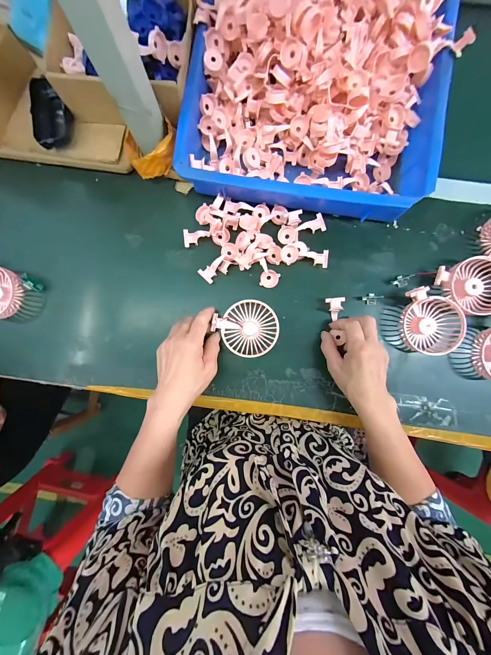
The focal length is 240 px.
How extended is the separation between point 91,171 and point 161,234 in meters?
0.163

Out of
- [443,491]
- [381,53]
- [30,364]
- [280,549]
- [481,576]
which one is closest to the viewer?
[280,549]

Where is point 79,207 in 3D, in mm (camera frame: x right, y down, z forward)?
(-288, -208, 424)

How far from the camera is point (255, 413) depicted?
1.346 feet

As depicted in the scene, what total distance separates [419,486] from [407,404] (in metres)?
0.115

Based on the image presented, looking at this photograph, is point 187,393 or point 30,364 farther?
point 30,364

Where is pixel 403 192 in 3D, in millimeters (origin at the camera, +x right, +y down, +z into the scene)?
(244, -208, 377)

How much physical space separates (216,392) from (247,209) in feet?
1.000

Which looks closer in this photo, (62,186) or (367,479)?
(367,479)

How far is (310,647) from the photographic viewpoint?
0.159 m

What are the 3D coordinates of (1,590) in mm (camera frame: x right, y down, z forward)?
(-579, 626, 581)

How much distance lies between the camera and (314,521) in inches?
8.36

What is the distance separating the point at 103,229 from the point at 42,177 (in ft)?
0.455

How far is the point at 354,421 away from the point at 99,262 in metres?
0.515

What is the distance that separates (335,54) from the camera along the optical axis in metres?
0.338

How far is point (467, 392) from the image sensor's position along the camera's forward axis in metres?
0.396

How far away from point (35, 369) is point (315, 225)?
0.533 metres

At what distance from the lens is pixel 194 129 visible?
37.7 cm

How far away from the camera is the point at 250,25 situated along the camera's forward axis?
1.098 ft

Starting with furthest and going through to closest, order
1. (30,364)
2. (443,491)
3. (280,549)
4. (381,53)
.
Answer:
(443,491) → (30,364) → (381,53) → (280,549)

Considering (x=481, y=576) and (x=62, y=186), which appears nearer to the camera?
(x=481, y=576)

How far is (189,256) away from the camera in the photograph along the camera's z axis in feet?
1.383

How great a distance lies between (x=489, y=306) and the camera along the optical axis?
37.7 cm
